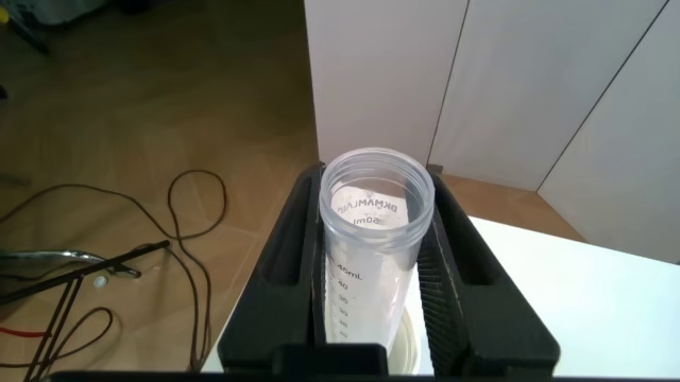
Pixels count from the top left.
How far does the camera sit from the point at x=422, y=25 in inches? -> 34.1 inches.
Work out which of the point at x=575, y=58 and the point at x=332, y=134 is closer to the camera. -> The point at x=575, y=58.
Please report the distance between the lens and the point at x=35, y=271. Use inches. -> 44.9 inches.
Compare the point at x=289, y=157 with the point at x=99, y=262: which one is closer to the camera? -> The point at x=99, y=262.
